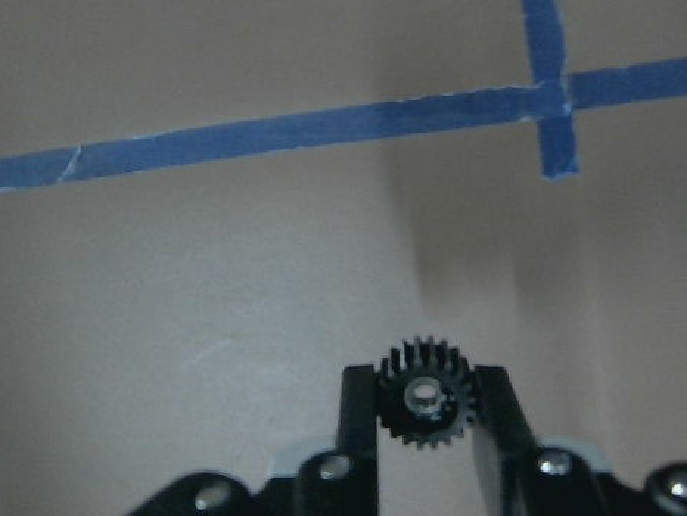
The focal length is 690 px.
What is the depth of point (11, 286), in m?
0.208
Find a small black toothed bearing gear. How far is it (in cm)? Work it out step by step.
Pixel: (426, 398)
Endpoints: (427, 339), (427, 443)
Apparent span = 443 - 339 = 104 px
Actual span ≈ 2.2 cm
Depth = focal length × actual span / apparent span = 690 × 2.2 / 104 = 14.6 cm
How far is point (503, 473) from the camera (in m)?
0.120
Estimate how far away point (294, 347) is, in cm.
20.1
